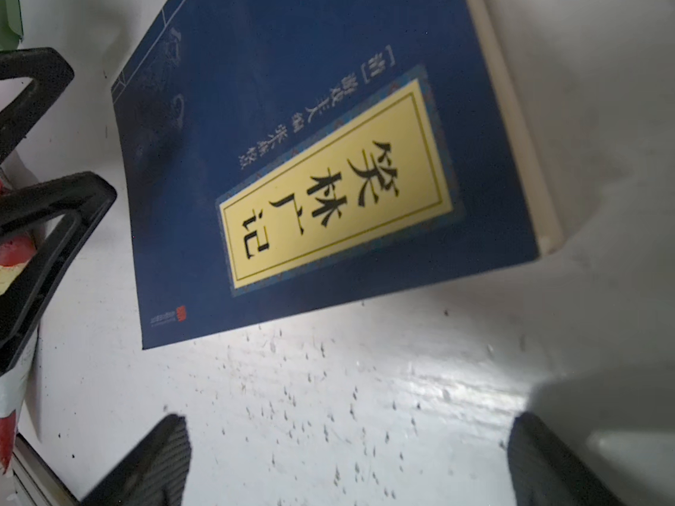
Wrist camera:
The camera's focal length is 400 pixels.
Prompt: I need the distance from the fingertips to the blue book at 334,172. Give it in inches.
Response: Looks like 2.4 inches.

